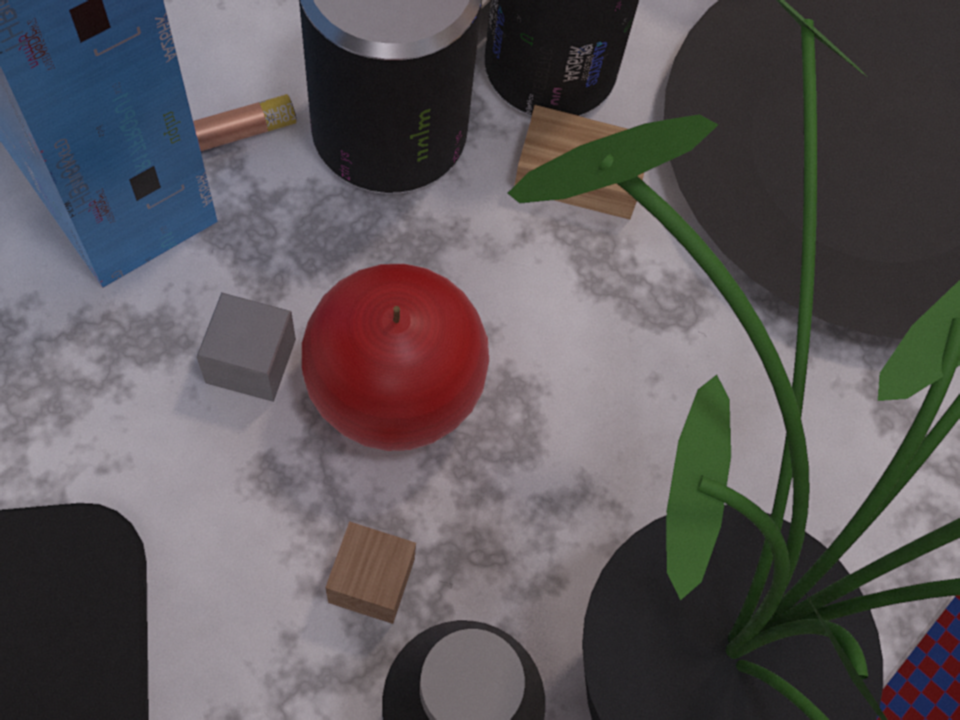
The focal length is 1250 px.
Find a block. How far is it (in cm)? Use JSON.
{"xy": [247, 346], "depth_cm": 51.5}
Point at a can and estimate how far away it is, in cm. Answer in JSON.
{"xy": [389, 87], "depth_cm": 50.3}
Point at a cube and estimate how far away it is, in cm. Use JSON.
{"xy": [370, 572], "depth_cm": 48.5}
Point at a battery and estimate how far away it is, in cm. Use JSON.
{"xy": [245, 122], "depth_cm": 57.8}
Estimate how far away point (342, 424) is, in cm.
49.4
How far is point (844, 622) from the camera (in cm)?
42.5
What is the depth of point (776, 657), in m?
0.419
